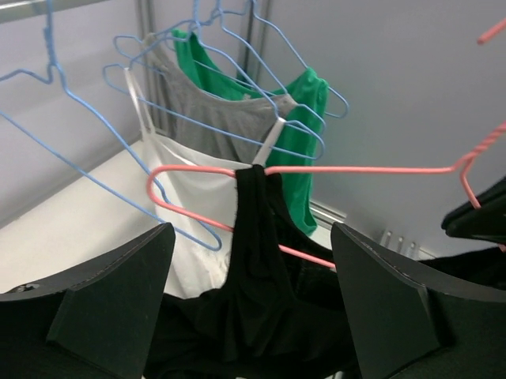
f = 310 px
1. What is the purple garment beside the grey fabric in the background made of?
That garment is green, not purple.
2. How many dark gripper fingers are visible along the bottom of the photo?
Two fingers
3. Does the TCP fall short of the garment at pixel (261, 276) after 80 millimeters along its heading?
no
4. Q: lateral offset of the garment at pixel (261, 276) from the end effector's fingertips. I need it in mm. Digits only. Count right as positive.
7
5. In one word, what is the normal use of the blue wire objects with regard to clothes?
Hanging
